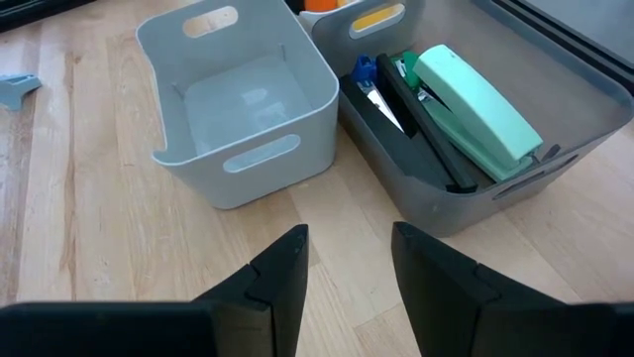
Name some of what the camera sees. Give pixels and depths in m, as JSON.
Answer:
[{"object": "empty light grey bin", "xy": [238, 170], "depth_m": 0.231}, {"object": "mint-green stapler", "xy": [475, 113], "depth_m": 0.238}]

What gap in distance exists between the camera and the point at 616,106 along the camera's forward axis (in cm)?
19.4

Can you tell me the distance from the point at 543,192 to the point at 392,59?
0.176 m

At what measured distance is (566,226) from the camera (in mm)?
233

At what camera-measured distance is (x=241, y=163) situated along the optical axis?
0.252 m

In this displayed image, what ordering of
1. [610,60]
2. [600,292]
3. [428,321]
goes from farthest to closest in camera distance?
[610,60] → [600,292] → [428,321]

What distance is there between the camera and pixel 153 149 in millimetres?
326

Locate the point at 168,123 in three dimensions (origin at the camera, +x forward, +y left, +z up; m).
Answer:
(0.270, 0.126, 0.049)

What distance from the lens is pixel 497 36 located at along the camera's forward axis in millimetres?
268

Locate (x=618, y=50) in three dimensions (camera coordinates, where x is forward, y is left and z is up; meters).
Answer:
(0.300, -0.282, 0.123)

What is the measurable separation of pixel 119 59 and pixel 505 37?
1.472ft

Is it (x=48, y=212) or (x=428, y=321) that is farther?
(x=48, y=212)

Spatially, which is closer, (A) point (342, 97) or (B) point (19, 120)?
(A) point (342, 97)

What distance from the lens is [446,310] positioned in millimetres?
70

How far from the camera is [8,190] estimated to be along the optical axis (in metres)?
0.320

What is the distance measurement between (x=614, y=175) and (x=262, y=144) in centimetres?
27.2

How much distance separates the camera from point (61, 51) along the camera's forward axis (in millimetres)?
449

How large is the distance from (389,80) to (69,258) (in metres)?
0.316
